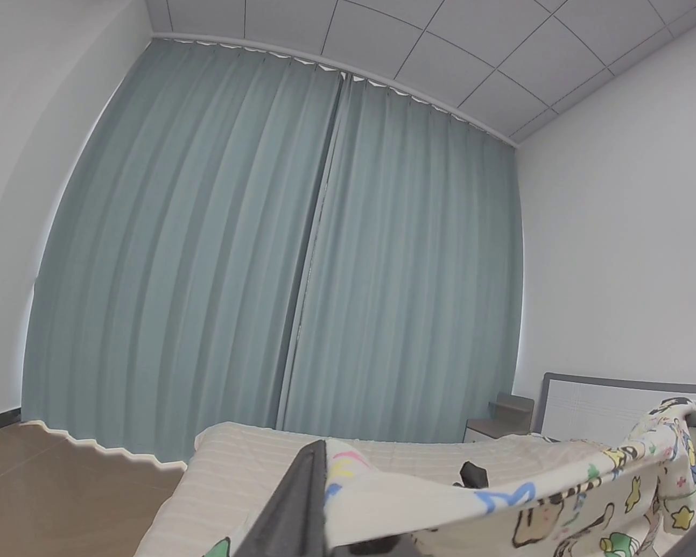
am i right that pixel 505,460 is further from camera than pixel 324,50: No
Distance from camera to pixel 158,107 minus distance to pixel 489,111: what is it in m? -0.67
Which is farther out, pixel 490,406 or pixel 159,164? pixel 490,406
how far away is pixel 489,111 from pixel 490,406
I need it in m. 2.41
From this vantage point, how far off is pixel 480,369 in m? 1.83
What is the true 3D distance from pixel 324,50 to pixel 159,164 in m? 1.48
